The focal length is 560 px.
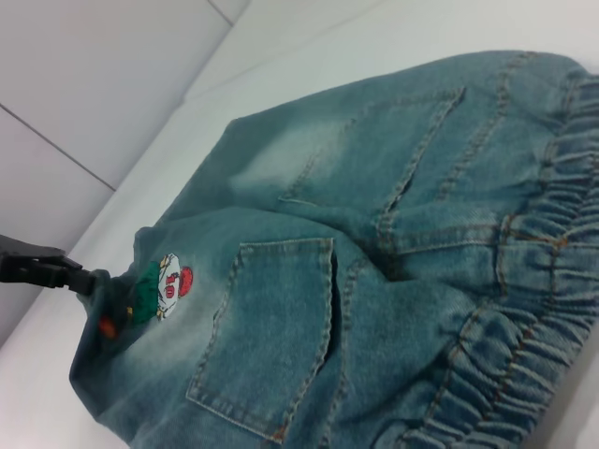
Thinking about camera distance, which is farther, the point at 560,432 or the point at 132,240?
the point at 132,240

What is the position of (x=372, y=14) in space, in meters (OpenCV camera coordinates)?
(0.071, -0.222, 0.599)

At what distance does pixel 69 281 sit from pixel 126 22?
547 mm

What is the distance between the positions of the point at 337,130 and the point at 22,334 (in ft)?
1.851

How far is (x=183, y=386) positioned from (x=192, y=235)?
0.494ft

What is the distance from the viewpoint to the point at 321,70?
0.603 meters

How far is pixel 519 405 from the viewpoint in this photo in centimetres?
20.6

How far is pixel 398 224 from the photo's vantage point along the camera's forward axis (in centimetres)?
28.1

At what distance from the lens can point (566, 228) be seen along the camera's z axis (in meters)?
0.227

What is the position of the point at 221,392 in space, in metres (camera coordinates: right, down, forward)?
(-0.050, 0.099, 0.339)

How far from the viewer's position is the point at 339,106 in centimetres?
49.5

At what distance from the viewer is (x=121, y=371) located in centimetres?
46.4

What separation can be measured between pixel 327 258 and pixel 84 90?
744 mm

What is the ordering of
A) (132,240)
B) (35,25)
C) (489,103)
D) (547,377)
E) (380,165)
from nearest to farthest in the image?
(547,377)
(489,103)
(380,165)
(132,240)
(35,25)

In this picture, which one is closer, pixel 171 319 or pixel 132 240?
pixel 171 319

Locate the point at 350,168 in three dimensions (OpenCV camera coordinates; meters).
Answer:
(0.033, -0.041, 0.409)

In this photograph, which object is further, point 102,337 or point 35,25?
point 35,25

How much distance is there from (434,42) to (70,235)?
662 millimetres

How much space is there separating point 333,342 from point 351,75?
0.325 meters

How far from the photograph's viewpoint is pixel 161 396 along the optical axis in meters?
0.394

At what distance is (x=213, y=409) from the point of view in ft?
1.090

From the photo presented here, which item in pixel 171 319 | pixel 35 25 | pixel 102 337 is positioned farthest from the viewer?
pixel 35 25

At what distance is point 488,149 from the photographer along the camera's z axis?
0.998ft
